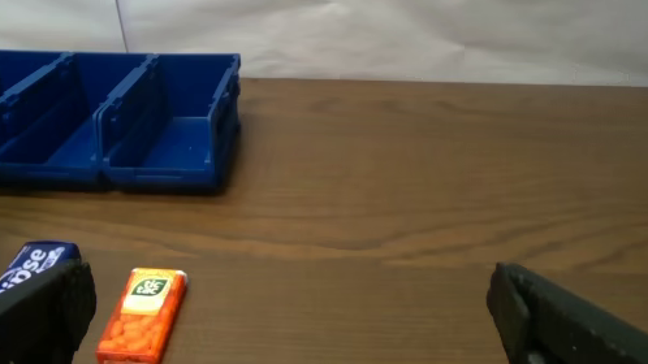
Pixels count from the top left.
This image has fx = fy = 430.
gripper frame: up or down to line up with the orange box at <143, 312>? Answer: down
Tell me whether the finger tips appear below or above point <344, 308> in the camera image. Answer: above
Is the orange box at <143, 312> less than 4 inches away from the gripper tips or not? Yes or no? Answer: no
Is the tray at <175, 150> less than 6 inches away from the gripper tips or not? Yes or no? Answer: no
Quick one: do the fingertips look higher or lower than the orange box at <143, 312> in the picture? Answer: higher
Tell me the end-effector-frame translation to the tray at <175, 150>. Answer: left by 5.2 inches, down by 6.1 inches and forward by 12.2 inches
